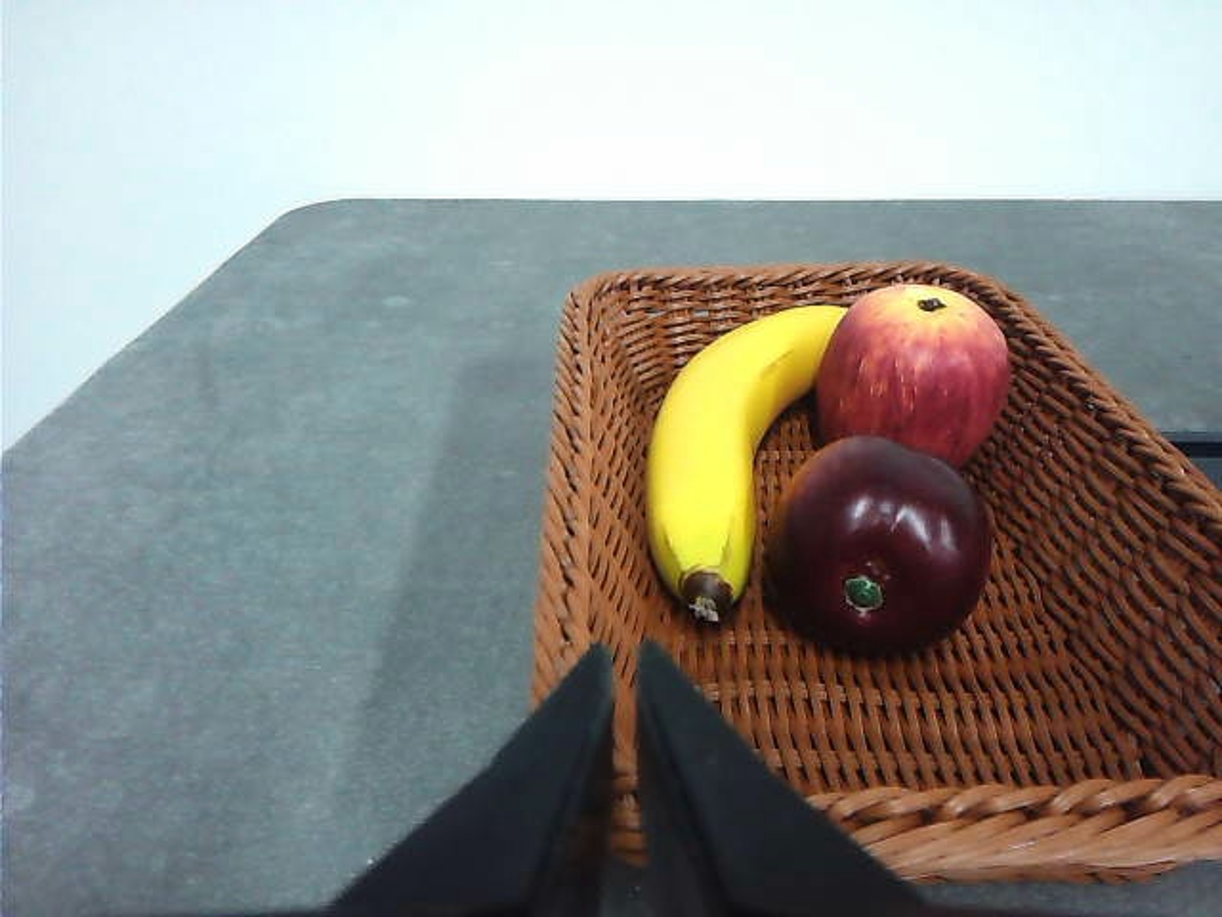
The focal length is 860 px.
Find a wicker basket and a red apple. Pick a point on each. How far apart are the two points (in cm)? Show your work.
Wicker basket: pixel (1045, 746), depth ≈ 24.1 cm
Red apple: pixel (913, 373), depth ≈ 30.9 cm
Gap in the image plane ≈ 11.1 cm
Depth gap = 30.9 - 24.1 = 6.8 cm
Straight-line distance = sqrt(gap in the image plane^2 + depth gap^2) = sqrt(11.1^2 + 6.8^2) = 13.0 cm
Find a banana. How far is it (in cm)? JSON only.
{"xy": [732, 390], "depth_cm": 32.8}
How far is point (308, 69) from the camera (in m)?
0.65
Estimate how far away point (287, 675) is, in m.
0.27
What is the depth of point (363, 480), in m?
0.37
